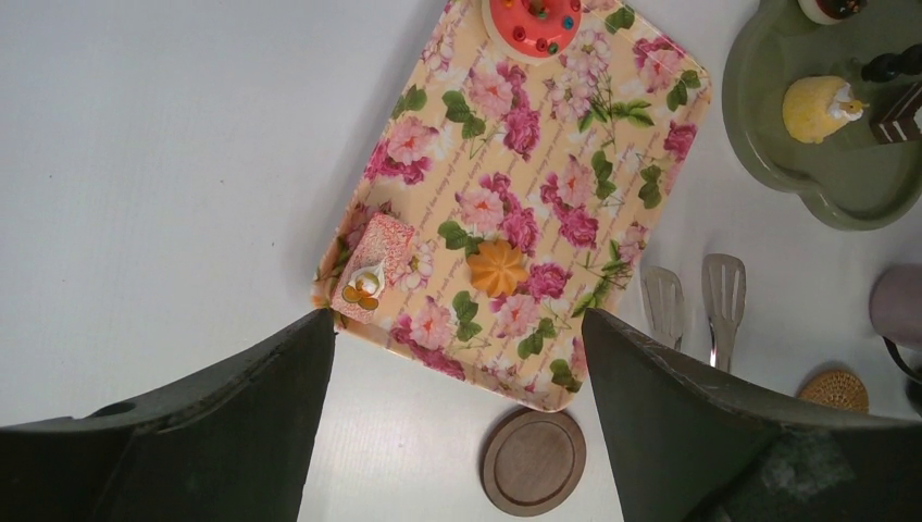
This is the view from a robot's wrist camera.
Is the orange pastry at pixel <497, 271> more than 20mm in width? yes
Need the closer of the pink cake slice at pixel <382, 245> and the orange pastry at pixel <497, 271> to the camera. Answer in a sentence. Looking at the pink cake slice at pixel <382, 245> and the orange pastry at pixel <497, 271>, what sits nearer the lens is the pink cake slice.
How far are the orange pastry at pixel <497, 271> and the floral tray at pixel <530, 154> from each other? Use mm. Answer in a sentence. From the orange pastry at pixel <497, 271> to the floral tray at pixel <530, 154> it is 88mm.
Kindly provide the distance between the pink cake slice at pixel <382, 245> and the red donut at pixel <533, 26>. Use mm. Answer in a sentence. A straight line from the pink cake slice at pixel <382, 245> to the red donut at pixel <533, 26> would be 170mm long.
